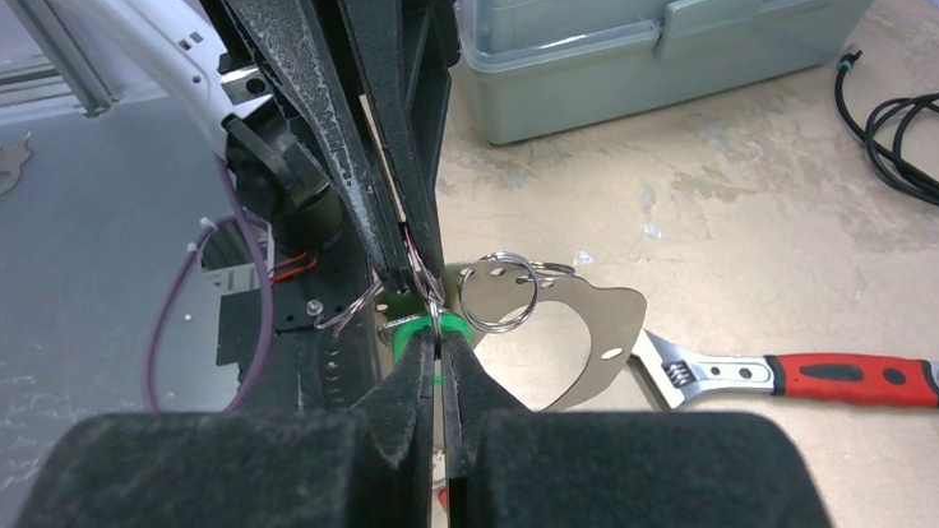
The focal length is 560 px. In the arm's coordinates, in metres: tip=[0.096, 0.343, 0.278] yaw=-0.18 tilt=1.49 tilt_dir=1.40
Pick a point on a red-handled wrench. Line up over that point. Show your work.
Red-handled wrench: at (847, 378)
Spot straight below the gripper: (439, 327)
Error right in the picture ≈ 0.257 m
Error up in the picture ≈ 0.083 m (measured parallel to the ground, though from here the point appears below the landing spot)
Picture right, in the arm's axes = (cos(yaw), sin(yaw)) = (cos(-0.18), sin(-0.18)) = (0.984, -0.179)
Picture up, in the arm's axes = (-sin(yaw), cos(yaw)) = (0.179, 0.984)
Move = error right × picture right + error up × picture up = 0.257 × (0.984, -0.179) + 0.083 × (0.179, 0.984) = (0.268, 0.036) m
Target = tip + move = (0.096, 0.343) + (0.268, 0.036) = (0.364, 0.379) m
Length of the move = √(0.268² + 0.036²) = 0.270 m
Lined up to begin with (within 0.02 m)? 0.270 ≥ 0.02, so no
